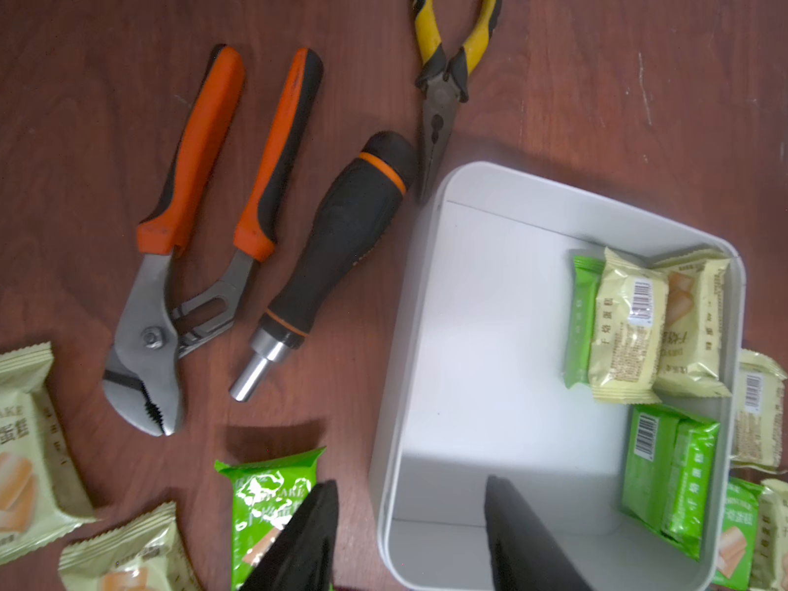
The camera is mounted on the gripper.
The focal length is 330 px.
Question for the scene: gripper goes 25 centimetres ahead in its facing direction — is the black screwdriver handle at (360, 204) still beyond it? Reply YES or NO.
NO
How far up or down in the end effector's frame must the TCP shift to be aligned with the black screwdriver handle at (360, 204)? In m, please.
For the arm to point straight at the black screwdriver handle at (360, 204), its up/down shift in gripper coordinates is 0.053 metres up.
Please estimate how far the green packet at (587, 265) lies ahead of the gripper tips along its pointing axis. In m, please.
The remaining forward travel before the fingers are even with the green packet at (587, 265) is 0.143 metres.
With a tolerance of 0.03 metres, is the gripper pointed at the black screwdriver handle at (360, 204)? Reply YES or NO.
NO
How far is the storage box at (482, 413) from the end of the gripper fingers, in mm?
Right now, the storage box at (482, 413) is 124 millimetres from the gripper tips.
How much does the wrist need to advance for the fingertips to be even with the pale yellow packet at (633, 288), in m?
The forward offset of the pale yellow packet at (633, 288) from the gripper's fingertips along the tool axis is 0.118 metres.
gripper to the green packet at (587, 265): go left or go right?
Relative to the gripper, the green packet at (587, 265) is on the right.
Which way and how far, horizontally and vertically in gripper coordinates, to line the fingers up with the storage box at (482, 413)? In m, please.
The in-plane displacement from the gripper axis to the storage box at (482, 413) amounts to 0.043 metres right and 0.067 metres down.
